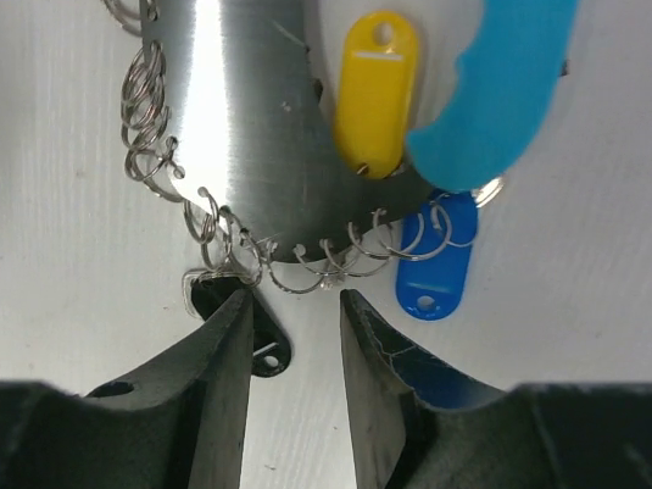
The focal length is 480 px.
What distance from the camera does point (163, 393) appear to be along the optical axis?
0.227 feet

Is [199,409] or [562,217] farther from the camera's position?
[562,217]

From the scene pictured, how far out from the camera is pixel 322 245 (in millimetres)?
158

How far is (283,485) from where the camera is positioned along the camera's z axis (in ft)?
0.655

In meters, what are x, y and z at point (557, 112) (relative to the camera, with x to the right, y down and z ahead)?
(0.067, -0.038, 0.141)

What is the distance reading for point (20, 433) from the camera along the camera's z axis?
3.1 centimetres

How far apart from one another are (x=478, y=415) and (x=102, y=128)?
0.162 metres

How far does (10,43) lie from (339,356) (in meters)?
0.161

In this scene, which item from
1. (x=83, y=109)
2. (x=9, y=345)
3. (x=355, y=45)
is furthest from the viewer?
(x=9, y=345)

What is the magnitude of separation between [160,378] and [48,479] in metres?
0.046

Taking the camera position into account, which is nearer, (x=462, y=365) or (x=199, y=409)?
(x=199, y=409)

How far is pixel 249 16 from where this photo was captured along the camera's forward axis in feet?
0.474

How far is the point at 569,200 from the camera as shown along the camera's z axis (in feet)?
0.485

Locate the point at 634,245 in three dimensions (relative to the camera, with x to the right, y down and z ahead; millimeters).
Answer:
(94, 0, 149)

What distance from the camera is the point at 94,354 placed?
0.194 meters

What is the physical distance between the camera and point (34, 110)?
0.540 ft

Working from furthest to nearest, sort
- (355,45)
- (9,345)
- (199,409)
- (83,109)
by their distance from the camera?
(9,345)
(83,109)
(355,45)
(199,409)

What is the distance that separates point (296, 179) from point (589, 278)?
98 mm

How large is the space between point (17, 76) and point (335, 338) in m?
0.147

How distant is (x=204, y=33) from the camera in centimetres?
14.8

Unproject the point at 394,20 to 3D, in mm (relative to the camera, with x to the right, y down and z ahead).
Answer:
(19, -64, 135)
